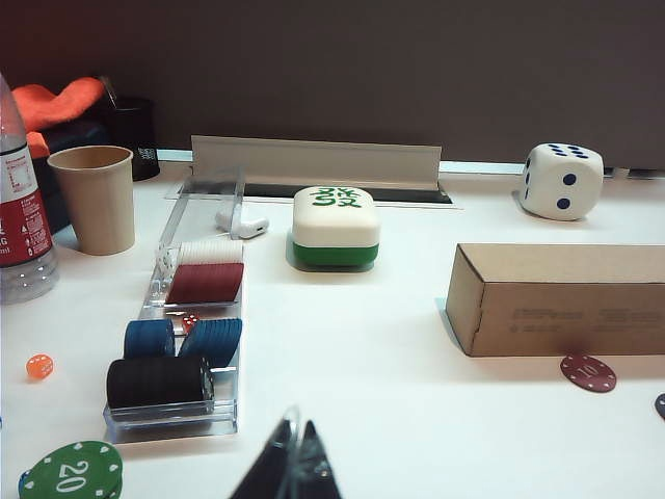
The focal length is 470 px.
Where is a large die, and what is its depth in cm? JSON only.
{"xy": [562, 176], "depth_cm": 59.0}
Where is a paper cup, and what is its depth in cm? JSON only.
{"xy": [94, 174], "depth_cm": 43.2}
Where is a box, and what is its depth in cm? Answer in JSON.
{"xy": [521, 298], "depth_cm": 34.6}
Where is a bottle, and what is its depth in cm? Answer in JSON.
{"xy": [28, 262], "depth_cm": 39.1}
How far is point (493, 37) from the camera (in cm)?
66.3
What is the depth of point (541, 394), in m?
0.335
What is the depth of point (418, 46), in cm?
66.6
